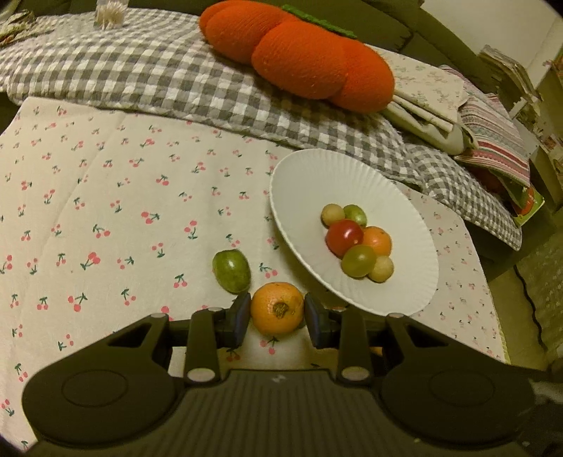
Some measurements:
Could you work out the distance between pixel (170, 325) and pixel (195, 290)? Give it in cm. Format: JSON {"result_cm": 9.5}
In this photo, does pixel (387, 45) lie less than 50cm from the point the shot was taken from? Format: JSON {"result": false}
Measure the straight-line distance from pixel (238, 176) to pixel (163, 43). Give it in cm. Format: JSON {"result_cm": 25.0}
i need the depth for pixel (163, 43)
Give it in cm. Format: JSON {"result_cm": 27.7}
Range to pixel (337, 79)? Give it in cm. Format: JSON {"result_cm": 29.2}
